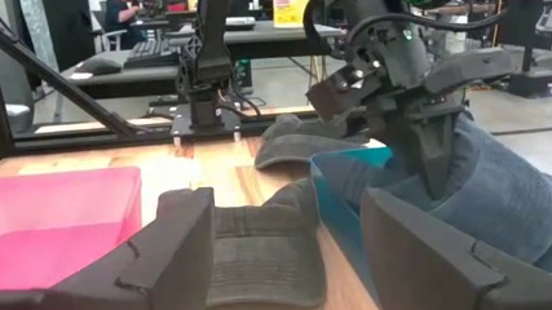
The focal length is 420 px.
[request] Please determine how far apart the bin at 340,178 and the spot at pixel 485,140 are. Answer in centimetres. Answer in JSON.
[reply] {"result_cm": 13.1}
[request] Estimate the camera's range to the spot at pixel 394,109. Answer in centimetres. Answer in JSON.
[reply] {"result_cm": 35.7}
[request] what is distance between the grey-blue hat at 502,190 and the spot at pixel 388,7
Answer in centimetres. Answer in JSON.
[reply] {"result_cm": 17.7}
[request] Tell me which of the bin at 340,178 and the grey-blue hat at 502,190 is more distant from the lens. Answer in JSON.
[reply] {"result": "bin"}
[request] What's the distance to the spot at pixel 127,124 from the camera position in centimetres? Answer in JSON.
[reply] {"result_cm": 75.2}
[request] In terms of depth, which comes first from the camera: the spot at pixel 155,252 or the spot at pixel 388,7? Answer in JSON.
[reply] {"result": "spot at pixel 155,252"}
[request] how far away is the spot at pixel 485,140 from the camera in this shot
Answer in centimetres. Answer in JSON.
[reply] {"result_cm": 37.7}
